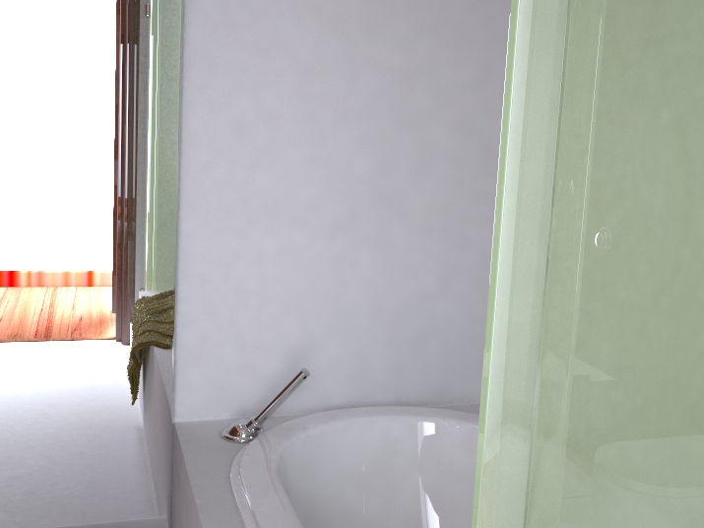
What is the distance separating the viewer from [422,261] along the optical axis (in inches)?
98.1

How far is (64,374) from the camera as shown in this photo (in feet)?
7.38

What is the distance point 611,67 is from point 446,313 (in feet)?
6.79

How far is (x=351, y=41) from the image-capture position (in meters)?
2.32

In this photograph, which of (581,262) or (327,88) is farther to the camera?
(327,88)

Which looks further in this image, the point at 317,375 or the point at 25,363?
the point at 317,375

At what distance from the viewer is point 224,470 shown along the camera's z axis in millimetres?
2069

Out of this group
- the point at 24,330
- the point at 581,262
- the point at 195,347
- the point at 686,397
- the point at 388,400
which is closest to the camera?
the point at 686,397

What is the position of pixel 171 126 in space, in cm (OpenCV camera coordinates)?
(-45, -34, 221)

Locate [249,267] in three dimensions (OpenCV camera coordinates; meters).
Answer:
(-0.27, 0.01, 2.35)

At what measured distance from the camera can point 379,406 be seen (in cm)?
246

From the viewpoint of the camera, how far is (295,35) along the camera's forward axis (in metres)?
2.28

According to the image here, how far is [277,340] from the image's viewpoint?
2.41m

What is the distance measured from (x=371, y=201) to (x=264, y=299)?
398mm

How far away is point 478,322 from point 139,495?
105 centimetres

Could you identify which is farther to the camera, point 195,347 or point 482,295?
point 482,295

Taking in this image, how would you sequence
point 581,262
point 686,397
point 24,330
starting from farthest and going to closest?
point 24,330 > point 581,262 > point 686,397

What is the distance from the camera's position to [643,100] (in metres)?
0.46

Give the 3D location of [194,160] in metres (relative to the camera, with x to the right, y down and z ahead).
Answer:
(-0.40, -0.27, 2.27)

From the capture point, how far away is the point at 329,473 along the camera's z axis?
7.55ft

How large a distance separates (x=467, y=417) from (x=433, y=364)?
218mm

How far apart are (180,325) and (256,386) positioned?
271 millimetres

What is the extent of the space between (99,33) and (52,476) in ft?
3.65
